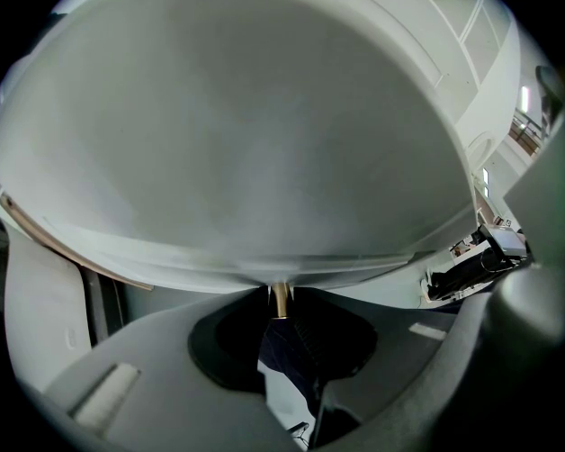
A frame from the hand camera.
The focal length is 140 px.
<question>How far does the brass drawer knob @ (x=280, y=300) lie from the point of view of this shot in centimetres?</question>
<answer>9.4 cm, roughly.</answer>
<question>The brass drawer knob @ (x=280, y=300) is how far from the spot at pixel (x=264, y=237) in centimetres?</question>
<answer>Roughly 5.9 cm.</answer>
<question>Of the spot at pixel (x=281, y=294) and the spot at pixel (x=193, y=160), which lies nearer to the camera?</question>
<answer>The nearer one is the spot at pixel (x=193, y=160).</answer>
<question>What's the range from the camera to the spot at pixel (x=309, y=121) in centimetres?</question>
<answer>Approximately 3.5 cm.</answer>
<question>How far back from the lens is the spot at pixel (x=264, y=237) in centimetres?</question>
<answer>That's 6.3 cm.</answer>
